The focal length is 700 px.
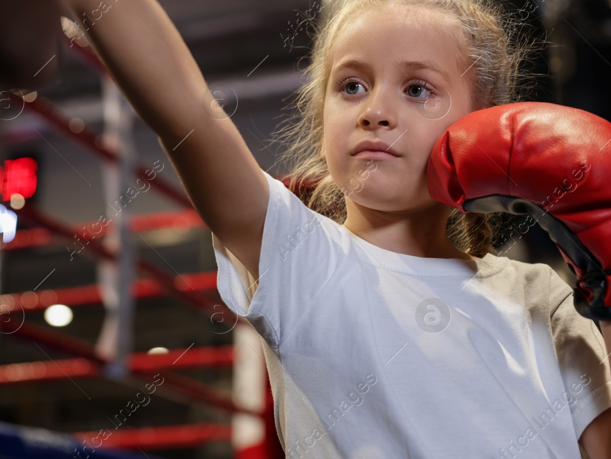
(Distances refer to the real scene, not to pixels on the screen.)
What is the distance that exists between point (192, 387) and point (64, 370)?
0.41 meters

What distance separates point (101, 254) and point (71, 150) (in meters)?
3.50

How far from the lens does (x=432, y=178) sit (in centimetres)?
78

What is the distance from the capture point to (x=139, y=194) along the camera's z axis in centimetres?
436

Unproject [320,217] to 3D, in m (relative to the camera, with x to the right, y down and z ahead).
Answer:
(0.02, -0.01, 0.81)

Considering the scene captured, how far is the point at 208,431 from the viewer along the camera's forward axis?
8.80 ft

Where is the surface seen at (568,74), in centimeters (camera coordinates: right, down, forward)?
(77, -45, 201)

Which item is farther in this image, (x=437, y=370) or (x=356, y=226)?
(x=356, y=226)

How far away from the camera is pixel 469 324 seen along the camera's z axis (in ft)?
2.58

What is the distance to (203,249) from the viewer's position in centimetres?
598

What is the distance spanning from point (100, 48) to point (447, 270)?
1.53 ft

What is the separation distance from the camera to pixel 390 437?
72 centimetres

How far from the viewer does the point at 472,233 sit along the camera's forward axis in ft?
3.49

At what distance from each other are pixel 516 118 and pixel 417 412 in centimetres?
33

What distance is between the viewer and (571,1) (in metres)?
2.10

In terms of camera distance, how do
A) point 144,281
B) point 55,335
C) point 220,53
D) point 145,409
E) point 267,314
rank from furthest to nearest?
point 145,409, point 220,53, point 144,281, point 55,335, point 267,314

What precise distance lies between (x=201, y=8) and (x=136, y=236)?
5.33ft

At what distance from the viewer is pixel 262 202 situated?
0.70 meters

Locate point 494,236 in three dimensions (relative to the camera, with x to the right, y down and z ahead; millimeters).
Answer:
(302, 12, 1110)

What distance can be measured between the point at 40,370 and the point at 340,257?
2.27 metres

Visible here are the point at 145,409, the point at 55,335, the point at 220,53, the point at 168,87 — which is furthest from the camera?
the point at 145,409

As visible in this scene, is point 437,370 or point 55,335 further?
point 55,335

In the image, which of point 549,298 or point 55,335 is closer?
point 549,298
